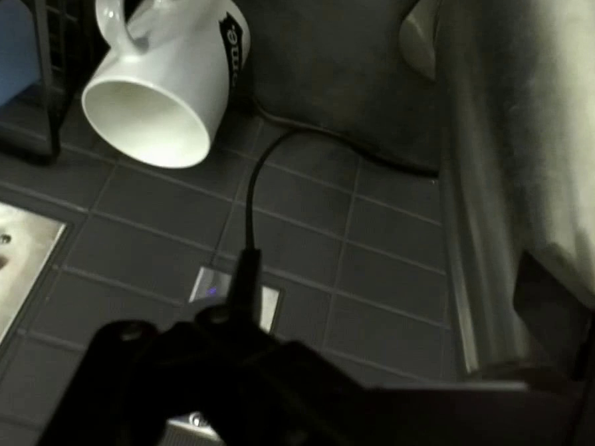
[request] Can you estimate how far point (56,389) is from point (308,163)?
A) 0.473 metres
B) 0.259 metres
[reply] B
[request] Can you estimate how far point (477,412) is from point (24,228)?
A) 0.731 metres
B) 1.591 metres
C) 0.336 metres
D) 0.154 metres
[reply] C
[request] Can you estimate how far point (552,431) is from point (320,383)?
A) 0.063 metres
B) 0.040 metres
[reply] B
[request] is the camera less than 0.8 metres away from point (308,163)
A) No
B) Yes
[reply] B
